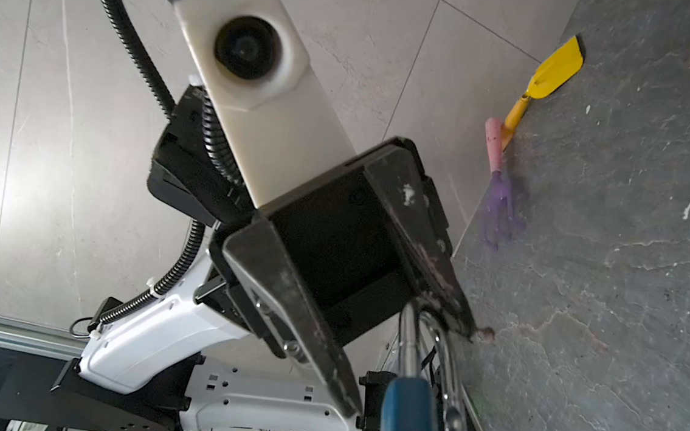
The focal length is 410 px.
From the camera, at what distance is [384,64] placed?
675 millimetres

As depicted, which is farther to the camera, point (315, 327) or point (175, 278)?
point (175, 278)

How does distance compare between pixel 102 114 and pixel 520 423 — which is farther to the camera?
pixel 102 114

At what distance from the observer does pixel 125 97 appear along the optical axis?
26.45 inches

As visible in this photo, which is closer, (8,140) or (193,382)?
(193,382)

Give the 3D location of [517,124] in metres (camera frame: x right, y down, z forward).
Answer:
(0.279, -0.136, 0.627)

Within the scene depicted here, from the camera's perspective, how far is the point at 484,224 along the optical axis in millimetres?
614

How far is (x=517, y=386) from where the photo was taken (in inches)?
17.21

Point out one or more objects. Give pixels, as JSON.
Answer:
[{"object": "silver shackle", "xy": [445, 373]}]

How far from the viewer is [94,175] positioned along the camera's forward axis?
70.4 centimetres

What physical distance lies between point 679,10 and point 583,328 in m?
0.33

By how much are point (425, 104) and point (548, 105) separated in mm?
208

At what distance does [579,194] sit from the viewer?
443 millimetres

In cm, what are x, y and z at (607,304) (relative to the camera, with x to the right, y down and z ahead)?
(25.5, 8.1, 35.7)

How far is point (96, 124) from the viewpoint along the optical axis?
2.237 ft

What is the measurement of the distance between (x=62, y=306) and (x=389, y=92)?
25.38 inches

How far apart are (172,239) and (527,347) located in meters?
0.59

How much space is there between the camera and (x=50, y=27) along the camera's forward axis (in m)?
0.64
